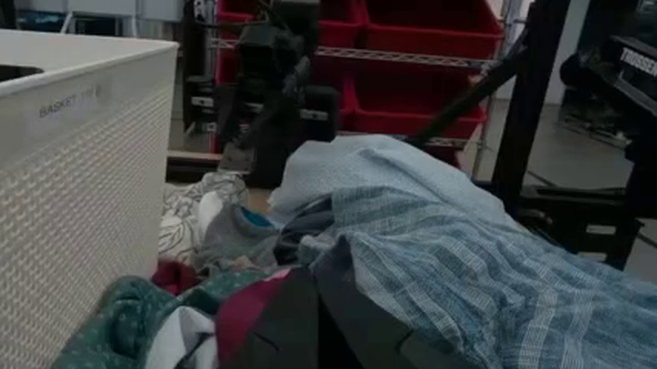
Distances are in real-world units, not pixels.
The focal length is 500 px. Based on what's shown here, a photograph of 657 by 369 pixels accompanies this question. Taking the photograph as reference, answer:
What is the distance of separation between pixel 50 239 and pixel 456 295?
0.175m

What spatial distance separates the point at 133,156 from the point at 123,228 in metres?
0.041

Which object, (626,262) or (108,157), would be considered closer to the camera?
(108,157)

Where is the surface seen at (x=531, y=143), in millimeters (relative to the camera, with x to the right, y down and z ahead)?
(309, -62, 807)

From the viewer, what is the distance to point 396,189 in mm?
323

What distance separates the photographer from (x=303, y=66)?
0.598 meters

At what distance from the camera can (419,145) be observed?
2.687 ft

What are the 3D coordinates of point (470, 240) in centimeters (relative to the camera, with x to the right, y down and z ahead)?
(7.1, 2.9, 26.2)

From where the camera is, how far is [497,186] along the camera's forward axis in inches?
32.95

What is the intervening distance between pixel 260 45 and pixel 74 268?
15.49 inches

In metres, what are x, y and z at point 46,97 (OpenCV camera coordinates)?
(-0.087, -0.027, 0.146)

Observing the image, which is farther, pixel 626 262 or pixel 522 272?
pixel 626 262

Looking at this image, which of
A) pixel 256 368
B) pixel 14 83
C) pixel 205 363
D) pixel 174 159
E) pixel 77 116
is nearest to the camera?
pixel 256 368

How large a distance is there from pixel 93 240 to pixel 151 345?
55mm

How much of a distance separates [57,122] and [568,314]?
0.764 ft

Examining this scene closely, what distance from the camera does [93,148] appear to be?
0.197 meters

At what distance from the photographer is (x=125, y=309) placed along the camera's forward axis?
9.58 inches

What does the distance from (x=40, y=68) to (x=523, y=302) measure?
36.9 cm

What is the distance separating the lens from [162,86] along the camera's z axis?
0.316m

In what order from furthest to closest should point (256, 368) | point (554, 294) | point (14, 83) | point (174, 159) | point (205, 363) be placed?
point (174, 159) → point (554, 294) → point (205, 363) → point (14, 83) → point (256, 368)

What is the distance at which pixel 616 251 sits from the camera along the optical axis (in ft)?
2.945

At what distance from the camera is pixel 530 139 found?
80.4cm

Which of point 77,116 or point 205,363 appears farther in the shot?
point 205,363
